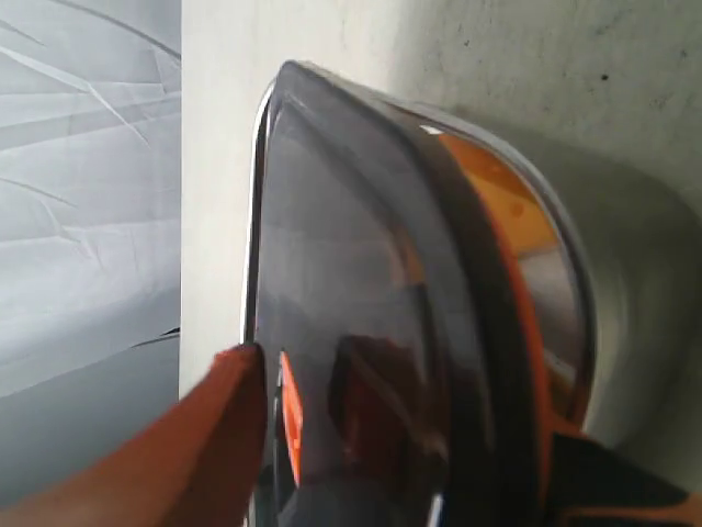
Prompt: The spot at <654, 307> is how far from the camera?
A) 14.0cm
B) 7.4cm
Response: A

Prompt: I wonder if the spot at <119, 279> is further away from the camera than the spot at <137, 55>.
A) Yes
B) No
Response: A

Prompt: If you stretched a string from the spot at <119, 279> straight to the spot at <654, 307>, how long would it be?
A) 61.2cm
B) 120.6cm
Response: A

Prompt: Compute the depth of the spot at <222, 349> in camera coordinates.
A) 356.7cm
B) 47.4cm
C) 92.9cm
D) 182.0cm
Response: B

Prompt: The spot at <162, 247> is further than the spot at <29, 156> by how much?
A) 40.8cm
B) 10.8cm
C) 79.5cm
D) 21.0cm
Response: B

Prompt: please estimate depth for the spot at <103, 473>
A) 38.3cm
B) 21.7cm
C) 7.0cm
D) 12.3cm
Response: C

